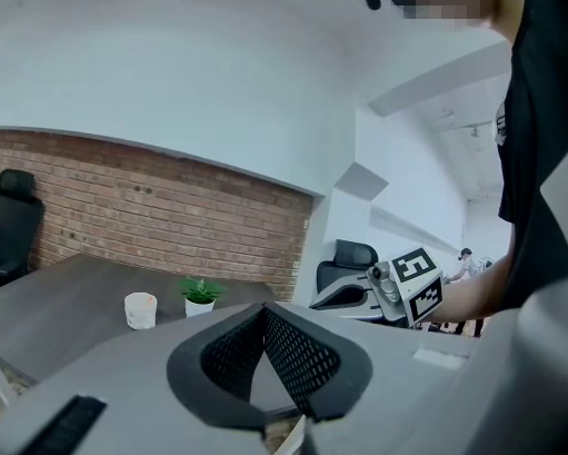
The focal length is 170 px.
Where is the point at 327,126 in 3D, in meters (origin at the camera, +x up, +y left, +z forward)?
(0.716, -0.324, 1.074)

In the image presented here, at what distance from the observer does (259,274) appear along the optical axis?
1.092 metres

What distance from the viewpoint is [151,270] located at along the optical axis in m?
0.762

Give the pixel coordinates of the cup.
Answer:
(140, 309)

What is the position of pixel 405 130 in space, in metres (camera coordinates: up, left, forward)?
(1.120, -1.482, 1.623)

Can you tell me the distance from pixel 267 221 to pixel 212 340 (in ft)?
3.377

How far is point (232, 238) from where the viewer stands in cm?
99.0

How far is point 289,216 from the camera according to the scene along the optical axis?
3.790ft

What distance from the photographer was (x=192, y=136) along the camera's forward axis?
705mm

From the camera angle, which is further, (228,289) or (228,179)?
(228,179)

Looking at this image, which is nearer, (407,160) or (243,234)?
(243,234)

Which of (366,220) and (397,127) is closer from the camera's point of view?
(366,220)

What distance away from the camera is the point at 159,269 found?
0.801 meters

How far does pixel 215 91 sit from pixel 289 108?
1.549 feet

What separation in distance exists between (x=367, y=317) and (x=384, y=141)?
4.233 feet

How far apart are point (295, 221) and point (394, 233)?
4.208 feet

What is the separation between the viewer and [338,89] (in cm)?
109.6

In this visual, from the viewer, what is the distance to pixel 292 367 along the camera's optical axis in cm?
7.6
